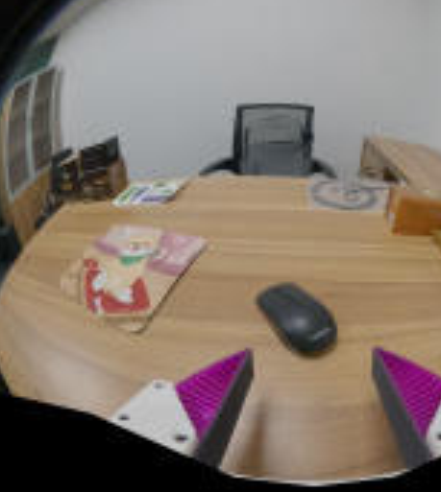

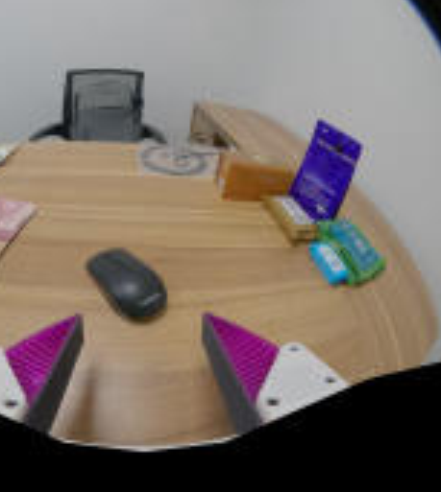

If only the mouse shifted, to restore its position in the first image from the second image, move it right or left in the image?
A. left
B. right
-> B. right
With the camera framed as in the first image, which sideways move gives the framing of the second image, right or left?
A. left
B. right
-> B. right
